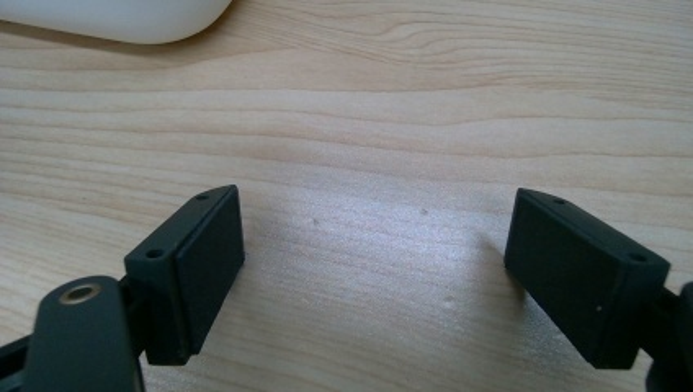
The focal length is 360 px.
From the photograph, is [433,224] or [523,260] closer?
[523,260]

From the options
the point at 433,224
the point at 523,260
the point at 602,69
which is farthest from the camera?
the point at 602,69

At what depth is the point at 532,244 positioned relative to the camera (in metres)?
0.08

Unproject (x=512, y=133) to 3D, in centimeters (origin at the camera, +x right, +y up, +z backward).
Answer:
(5.7, 2.2, -12.2)

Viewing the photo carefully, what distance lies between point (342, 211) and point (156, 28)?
9.6 centimetres

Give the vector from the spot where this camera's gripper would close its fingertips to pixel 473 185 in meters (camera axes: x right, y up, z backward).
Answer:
(0.031, 0.010, 0.000)

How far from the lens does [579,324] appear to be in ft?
0.22

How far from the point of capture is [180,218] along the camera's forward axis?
70 millimetres

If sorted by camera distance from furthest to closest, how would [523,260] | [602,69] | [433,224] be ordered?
[602,69] → [433,224] → [523,260]

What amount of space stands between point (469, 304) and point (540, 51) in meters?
0.11

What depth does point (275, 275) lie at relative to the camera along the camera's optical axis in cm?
9.9

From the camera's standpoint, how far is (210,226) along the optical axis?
0.07m

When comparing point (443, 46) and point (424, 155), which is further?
point (443, 46)

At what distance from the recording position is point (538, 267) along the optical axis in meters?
0.08

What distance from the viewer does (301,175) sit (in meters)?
0.11

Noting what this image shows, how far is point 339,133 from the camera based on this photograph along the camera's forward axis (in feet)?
0.40

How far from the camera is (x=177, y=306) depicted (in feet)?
0.20

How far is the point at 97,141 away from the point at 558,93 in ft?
0.54

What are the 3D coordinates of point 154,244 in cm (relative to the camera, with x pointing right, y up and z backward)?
(-3.3, -0.8, -6.2)

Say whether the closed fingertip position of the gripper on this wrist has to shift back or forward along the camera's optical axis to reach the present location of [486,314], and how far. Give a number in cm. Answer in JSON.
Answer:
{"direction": "back", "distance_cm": 1.8}

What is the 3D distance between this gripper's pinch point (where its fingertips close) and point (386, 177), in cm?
1.3

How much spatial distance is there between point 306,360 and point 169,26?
0.403 feet

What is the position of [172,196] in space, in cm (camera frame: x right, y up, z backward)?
(-5.4, 0.0, -11.0)

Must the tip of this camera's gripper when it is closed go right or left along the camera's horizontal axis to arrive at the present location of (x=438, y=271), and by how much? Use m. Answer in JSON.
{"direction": "right", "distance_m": 0.017}

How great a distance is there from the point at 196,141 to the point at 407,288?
83mm

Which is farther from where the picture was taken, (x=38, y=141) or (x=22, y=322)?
(x=38, y=141)

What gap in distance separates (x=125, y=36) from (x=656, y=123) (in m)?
0.19
